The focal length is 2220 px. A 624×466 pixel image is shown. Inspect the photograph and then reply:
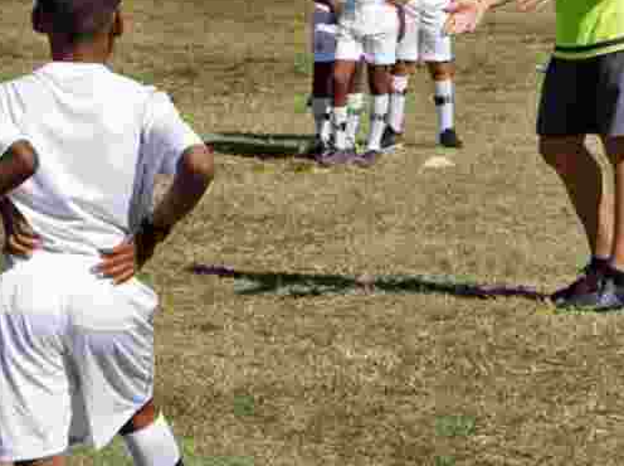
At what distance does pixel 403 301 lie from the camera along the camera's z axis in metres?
10.4

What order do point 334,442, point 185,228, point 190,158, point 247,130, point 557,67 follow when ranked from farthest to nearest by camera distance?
point 247,130, point 185,228, point 557,67, point 334,442, point 190,158

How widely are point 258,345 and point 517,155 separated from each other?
6226 mm

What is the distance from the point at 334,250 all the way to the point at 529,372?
3.04m

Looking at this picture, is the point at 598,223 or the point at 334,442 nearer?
the point at 334,442

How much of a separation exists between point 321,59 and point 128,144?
31.7 ft

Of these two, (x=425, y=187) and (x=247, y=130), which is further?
(x=247, y=130)

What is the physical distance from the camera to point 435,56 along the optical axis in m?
15.8

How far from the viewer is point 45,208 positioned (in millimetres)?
5557

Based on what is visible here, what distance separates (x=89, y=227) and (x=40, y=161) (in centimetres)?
20

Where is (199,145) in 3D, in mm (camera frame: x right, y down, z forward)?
(-283, -220, 5585)

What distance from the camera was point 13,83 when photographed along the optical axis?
18.4 ft

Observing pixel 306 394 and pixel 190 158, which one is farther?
pixel 306 394

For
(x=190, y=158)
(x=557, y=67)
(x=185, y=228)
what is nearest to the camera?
(x=190, y=158)

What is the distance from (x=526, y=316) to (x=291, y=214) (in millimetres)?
3324

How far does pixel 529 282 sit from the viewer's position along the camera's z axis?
10.9 meters

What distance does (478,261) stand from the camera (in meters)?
11.5

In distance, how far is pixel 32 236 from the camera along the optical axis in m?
5.56

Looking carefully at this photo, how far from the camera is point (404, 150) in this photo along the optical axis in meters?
15.7

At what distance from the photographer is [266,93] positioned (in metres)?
19.4

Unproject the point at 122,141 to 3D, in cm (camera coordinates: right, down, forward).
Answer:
(-47, -23, 556)

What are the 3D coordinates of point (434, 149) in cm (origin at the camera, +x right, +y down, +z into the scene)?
(87, -60, 1581)

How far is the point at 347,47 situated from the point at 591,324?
5.45 m
